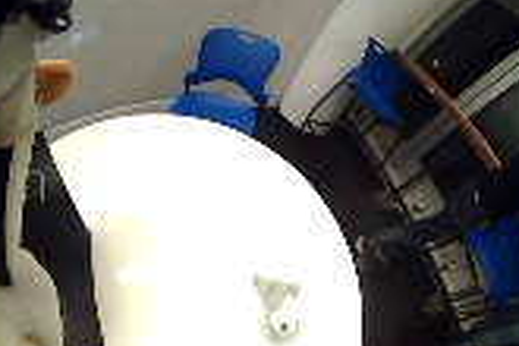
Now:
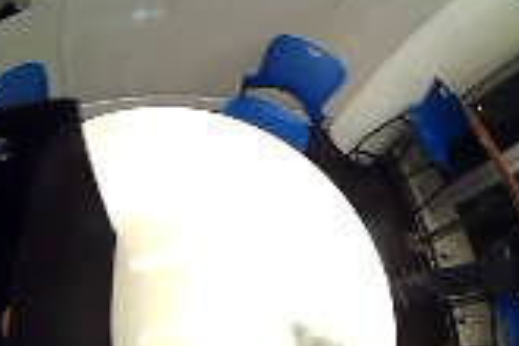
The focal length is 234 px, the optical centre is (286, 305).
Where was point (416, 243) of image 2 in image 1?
[386, 201]
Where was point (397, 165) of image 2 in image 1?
[354, 128]
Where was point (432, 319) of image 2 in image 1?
[413, 270]
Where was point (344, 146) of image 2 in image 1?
[295, 119]
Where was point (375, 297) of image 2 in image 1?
[327, 241]
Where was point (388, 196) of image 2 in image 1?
[350, 160]
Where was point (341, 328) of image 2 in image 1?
[299, 275]
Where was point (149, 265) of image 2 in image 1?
[121, 250]
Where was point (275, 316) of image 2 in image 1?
[235, 272]
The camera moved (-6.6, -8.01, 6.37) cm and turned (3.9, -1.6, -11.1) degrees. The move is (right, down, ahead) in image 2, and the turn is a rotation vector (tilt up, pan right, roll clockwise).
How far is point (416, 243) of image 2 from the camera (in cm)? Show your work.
Same point in image 1: (386, 201)
Lens distortion: too large to triangulate
Depth by eye ~ 213.3 cm
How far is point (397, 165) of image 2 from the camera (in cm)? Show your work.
Same point in image 1: (354, 128)
Lens distortion: too large to triangulate
Depth by eye ~ 244.1 cm
